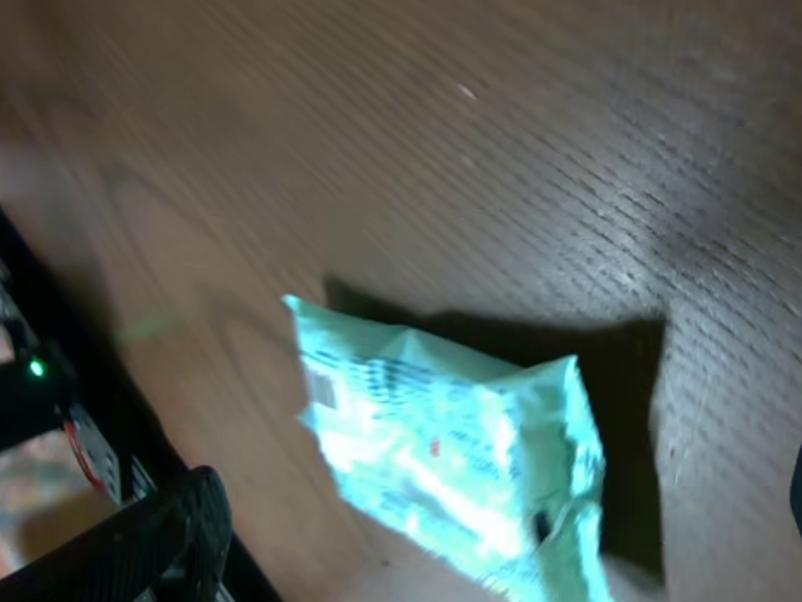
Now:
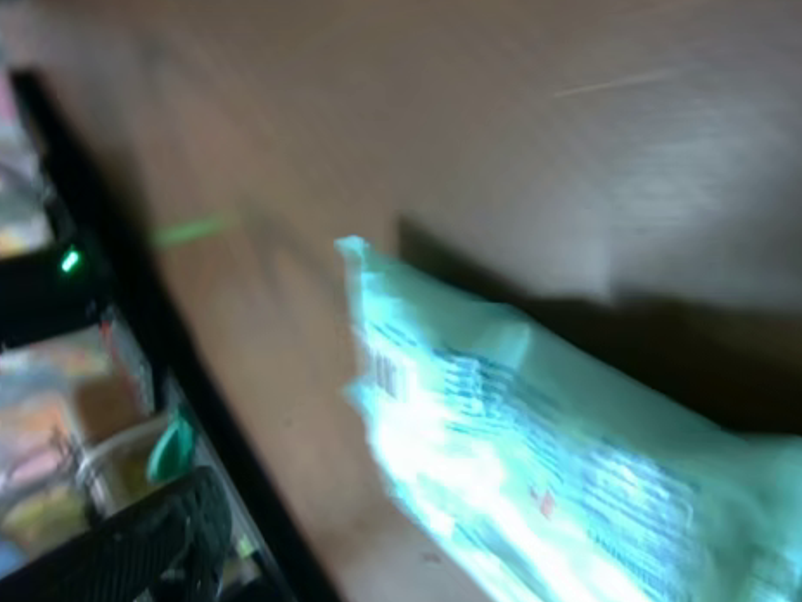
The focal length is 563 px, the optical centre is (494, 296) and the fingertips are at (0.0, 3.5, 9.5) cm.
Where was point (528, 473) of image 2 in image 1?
[423, 431]
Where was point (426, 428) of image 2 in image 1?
[355, 424]
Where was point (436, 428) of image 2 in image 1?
[362, 421]
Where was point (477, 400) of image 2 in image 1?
[385, 388]
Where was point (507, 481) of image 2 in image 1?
[414, 445]
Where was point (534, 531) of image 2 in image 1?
[433, 471]
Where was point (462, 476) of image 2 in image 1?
[384, 452]
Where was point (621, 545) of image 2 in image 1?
[477, 451]
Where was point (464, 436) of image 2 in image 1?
[381, 421]
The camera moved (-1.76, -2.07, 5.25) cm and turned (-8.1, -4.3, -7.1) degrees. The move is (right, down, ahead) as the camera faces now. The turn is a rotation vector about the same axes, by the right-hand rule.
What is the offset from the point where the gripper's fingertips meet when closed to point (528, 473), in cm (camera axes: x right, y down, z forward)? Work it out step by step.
In image 1: (423, 431)
Lens distortion: small
Corrected for the turn = (423, 431) rotated by (8.1, 4.3, 7.1) degrees = (456, 342)
Parallax in y = 342 − 473 = -131 px
Pixels from centre = 342 − 296 = 46 px
Depth = (focal length × move down − pixels from centre × move ahead) ÷ parallax = (563 × (-2.07) − 46 × 5.25) ÷ (-131) = (-1165.41 − 241.5) ÷ (-131) = -1406.91 ÷ (-131) = 10.7 cm
Right of the camera = (x − centre x) × depth ÷ focal length = (528 − 494) × 10.7 ÷ 563 = 0.6 cm
Down from the camera = (y − centre y) × depth ÷ focal length = (473 − 296) × 10.7 ÷ 563 = 3.4 cm
Offset = (right, down, depth) − fingertips = (0.6, 3.4, 10.7) − (0.0, 3.5, 9.5) = (0.6, -0.1, 1.2) cm
Would closing now pinch that exact spot? maybe
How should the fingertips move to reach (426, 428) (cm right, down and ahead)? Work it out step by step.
In image 1: (355, 424)
Lens distortion: small
Corrected for the turn = (355, 424) rotated by (8.1, 4.3, 7.1) degrees = (392, 326)
Parallax in y = 326 − 428 = -102 px
Pixels from centre = 326 − 296 = 30 px
Depth = (focal length × move down − pixels from centre × move ahead) ÷ parallax = (563 × (-2.07) − 30 × 5.25) ÷ (-102) = (-1165.41 − 157.5) ÷ (-102) = -1322.91 ÷ (-102) = 13.0 cm
Right of the camera = (x − centre x) × depth ÷ focal length = (426 − 494) × 13.0 ÷ 563 = -1.6 cm
Down from the camera = (y − centre y) × depth ÷ focal length = (428 − 296) × 13.0 ÷ 563 = 3.0 cm
Offset = (right, down, depth) − fingertips = (-1.6, 3.0, 13.0) − (0.0, 3.5, 9.5) = (-1.6, -0.5, 3.5) cm
Would closing now pinch that exact spot? no
